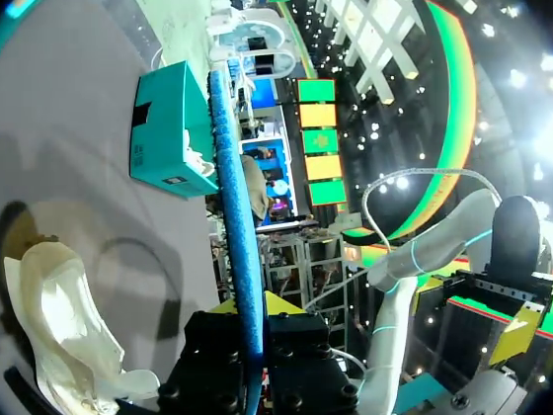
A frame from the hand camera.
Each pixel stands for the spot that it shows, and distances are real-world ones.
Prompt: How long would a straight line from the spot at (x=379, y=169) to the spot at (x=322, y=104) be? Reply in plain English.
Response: They're about 338 cm apart.

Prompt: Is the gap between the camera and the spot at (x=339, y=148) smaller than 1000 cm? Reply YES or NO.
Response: YES

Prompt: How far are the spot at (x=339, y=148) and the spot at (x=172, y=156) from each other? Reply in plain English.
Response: Close to 803 cm.

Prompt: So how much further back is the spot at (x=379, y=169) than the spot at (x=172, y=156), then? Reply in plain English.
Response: It's 562 cm farther away.

